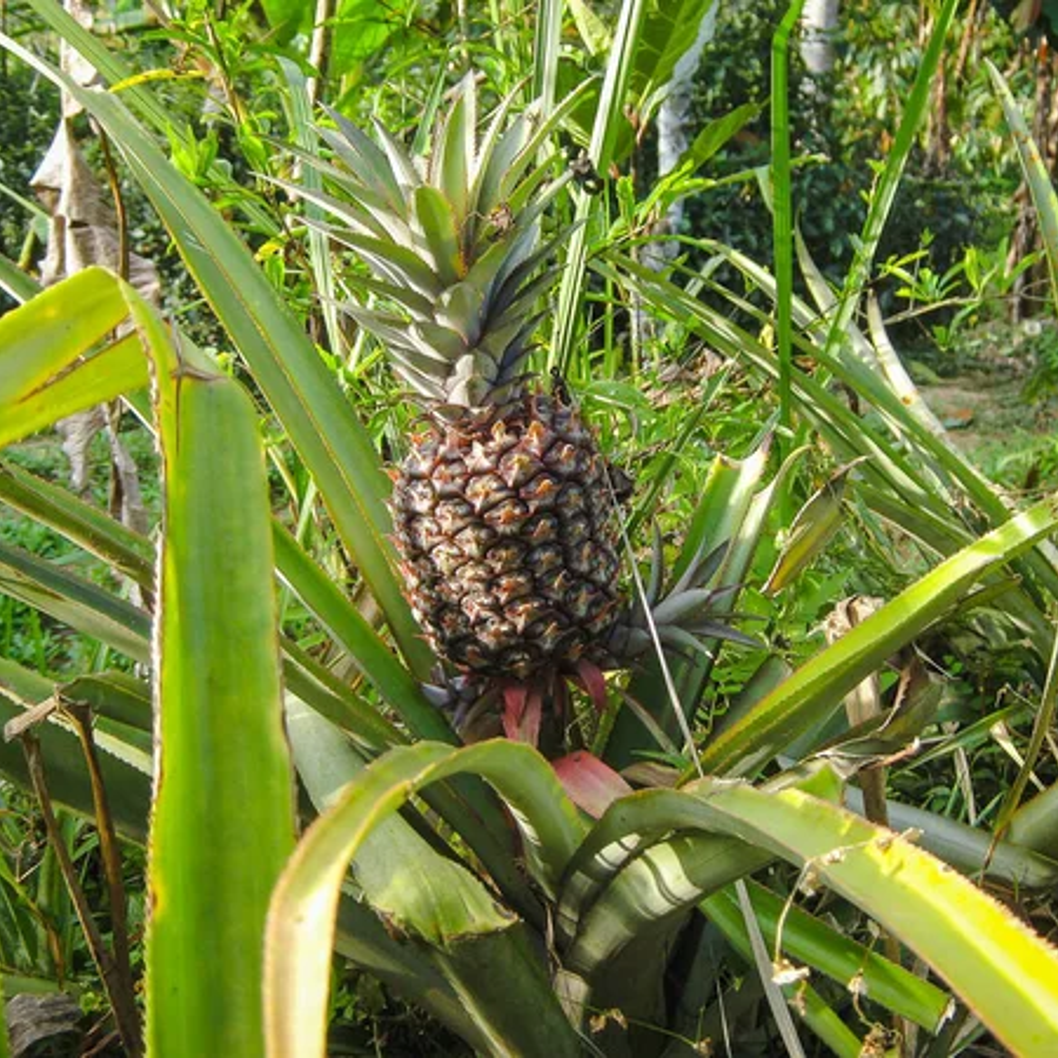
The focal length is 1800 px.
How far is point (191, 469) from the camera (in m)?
0.674
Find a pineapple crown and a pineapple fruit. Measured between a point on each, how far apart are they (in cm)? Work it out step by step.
Pineapple crown: pixel (447, 245), depth: about 94.6 cm
Pineapple fruit: pixel (494, 419), depth: about 96.4 cm
Offset in the image plane: about 9.4 cm
Depth offset = 96.4 - 94.6 = 1.8 cm
Total distance = sqrt(offset in the image plane^2 + depth offset^2) = sqrt(9.4^2 + 1.8^2) = 9.6 cm
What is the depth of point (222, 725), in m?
0.664
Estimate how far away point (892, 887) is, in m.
0.642
